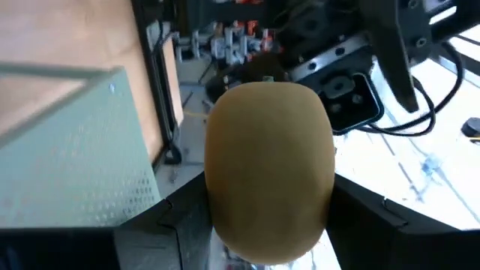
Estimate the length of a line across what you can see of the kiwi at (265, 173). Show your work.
Actual span ≈ 4.5 cm
Edge pixels: (205, 173), (334, 173)
Apparent span = 334 − 205 = 129 px
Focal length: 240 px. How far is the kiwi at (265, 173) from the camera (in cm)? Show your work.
Depth = focal length × actual span / apparent span = 240 × 4.5 / 129 = 8.4 cm
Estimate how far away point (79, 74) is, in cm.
25.3
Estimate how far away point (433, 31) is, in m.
0.156
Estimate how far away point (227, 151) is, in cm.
8.1
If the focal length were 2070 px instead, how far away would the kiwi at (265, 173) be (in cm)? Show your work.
Depth = focal length × actual span / apparent span = 2070 × 4.5 / 129 = 72.2 cm
